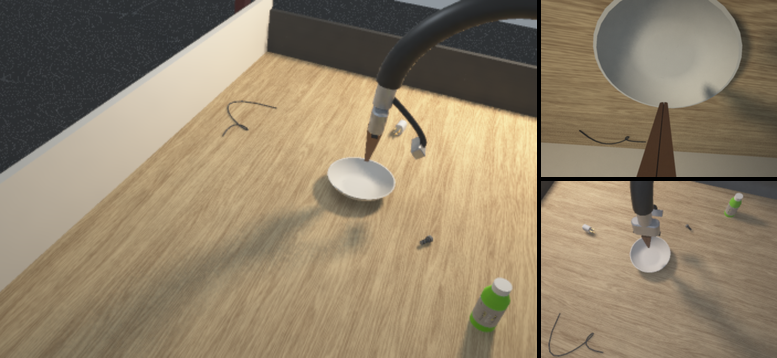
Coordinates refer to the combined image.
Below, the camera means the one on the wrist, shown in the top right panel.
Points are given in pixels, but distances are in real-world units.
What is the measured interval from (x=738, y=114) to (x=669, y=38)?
0.247m

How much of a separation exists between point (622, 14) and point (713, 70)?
0.123 m

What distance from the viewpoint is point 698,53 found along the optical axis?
0.497 feet

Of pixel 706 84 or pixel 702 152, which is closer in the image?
pixel 706 84

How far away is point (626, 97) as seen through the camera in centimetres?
25.1

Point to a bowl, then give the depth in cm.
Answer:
(668,49), 15.3 cm

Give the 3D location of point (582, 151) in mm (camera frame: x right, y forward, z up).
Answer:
(-322, 542, -268)

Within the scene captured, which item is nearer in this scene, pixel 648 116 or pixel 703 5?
pixel 703 5

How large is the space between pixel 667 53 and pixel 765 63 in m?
0.141

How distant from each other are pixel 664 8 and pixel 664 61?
0.227ft

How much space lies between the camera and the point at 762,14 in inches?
4.47

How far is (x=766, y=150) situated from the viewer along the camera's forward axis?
1.495 ft

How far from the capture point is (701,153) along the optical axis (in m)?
0.546

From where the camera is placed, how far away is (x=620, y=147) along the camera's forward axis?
0.550 metres

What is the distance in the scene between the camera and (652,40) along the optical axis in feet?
0.478

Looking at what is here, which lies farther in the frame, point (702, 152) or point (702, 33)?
point (702, 152)

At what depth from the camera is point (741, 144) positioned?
1.378 feet

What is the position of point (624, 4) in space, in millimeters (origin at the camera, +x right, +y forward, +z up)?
(-28, 99, 68)
